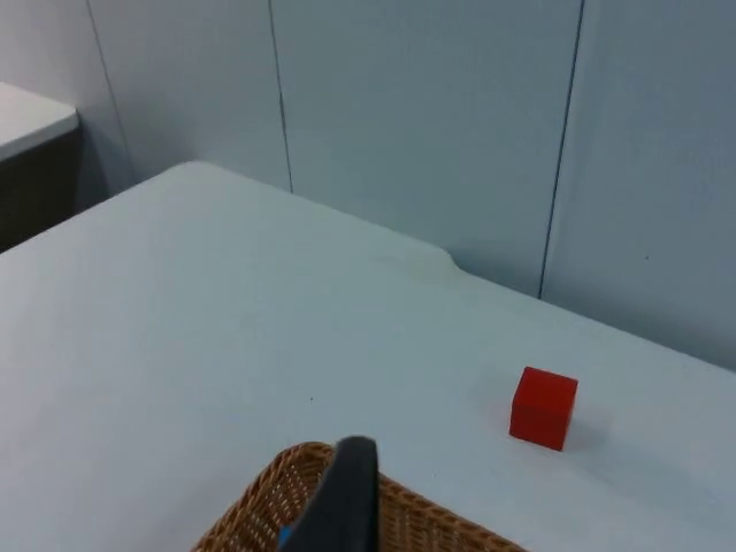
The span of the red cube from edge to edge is 0.051 m.
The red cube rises 0.050 m from the tabletop.
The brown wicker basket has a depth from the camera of 0.530 m.
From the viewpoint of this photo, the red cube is 0.627 m away.
